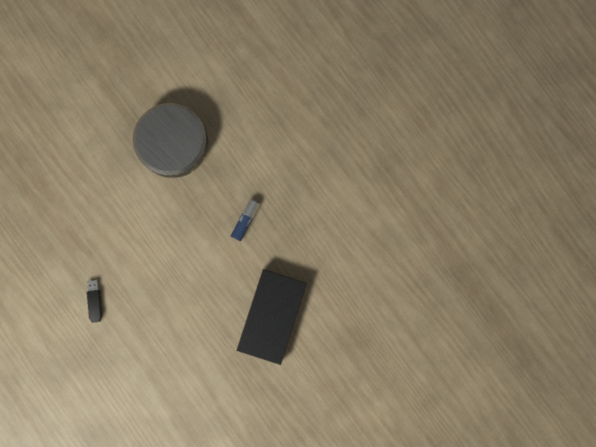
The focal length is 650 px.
The photo places the can at x=170, y=140 at a depth of 75 cm.
Between the USB stick at x=94, y=301 and the battery at x=245, y=219, the distance is 20 cm.
The estimated distance from the box at x=272, y=316 to the can at x=170, y=140 is 23 cm.
The USB stick at x=94, y=301 sits 76 cm from the camera.
Measured point to point, the spot at pixel x=255, y=258 and the spot at pixel x=90, y=315 are 20 cm apart.
From the viewpoint of this photo, the box at x=272, y=316 is 76 cm away.
The distance between the lens and the battery at x=245, y=219 is 77 cm.
